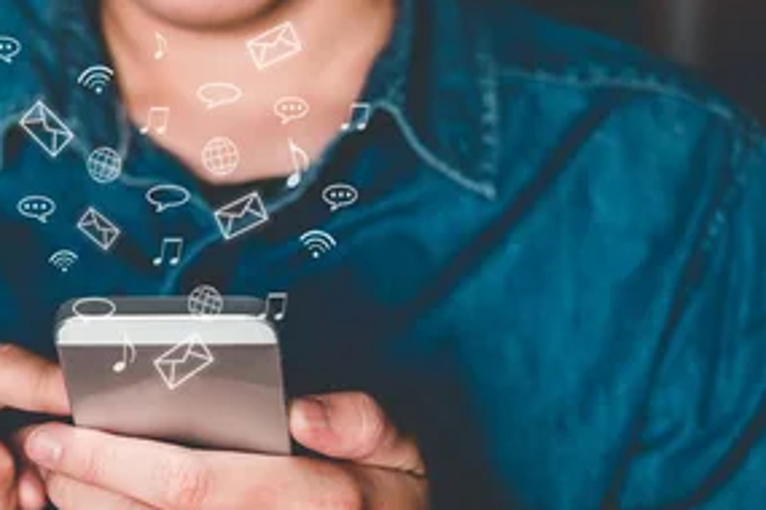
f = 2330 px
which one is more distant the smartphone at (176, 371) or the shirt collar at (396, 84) the shirt collar
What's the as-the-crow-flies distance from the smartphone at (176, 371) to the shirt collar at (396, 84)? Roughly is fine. 22 centimetres
